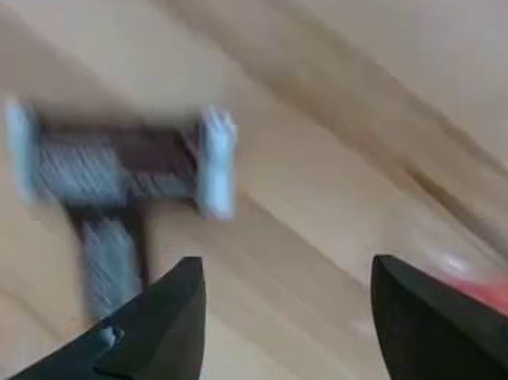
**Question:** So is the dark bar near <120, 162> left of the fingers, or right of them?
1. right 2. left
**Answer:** 2.

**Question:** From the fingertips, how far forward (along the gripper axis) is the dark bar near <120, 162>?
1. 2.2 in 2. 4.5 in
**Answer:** 1.

